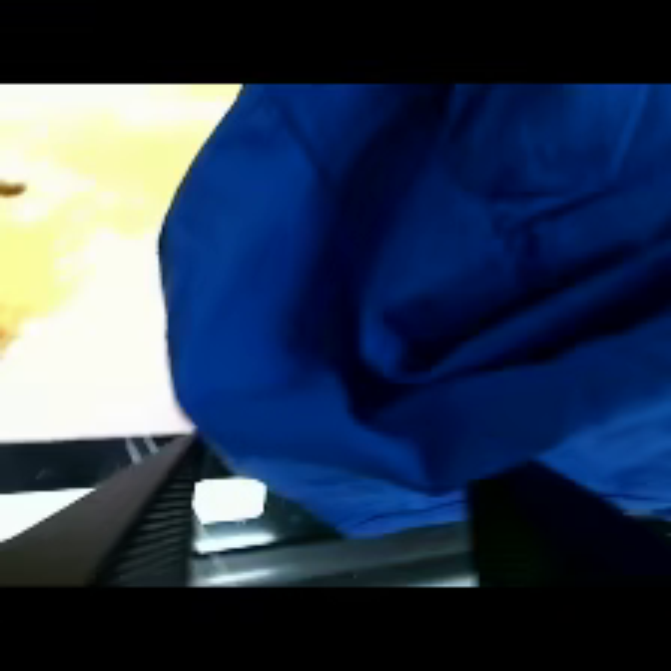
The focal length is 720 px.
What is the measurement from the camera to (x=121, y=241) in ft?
0.546

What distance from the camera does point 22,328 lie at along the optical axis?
0.164 meters

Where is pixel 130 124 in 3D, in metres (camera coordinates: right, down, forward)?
(-0.040, -0.049, 0.157)

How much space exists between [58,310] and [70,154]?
35 millimetres

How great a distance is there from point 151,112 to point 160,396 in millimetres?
70

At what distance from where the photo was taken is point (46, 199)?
0.514 feet

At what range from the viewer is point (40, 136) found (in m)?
0.152

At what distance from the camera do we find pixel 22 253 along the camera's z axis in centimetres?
15.8

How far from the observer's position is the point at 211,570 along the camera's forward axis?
214 mm

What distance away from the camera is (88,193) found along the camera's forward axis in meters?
0.160

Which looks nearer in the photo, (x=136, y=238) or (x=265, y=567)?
(x=136, y=238)

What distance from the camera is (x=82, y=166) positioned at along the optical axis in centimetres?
15.7

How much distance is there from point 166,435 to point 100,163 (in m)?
0.072

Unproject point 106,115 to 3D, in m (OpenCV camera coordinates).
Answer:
(-0.045, -0.050, 0.155)

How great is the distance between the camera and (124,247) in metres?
0.167

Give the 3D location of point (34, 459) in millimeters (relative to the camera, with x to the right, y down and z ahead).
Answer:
(-68, 28, 177)

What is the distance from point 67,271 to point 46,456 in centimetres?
4.8

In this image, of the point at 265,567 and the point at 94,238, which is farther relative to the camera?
the point at 265,567
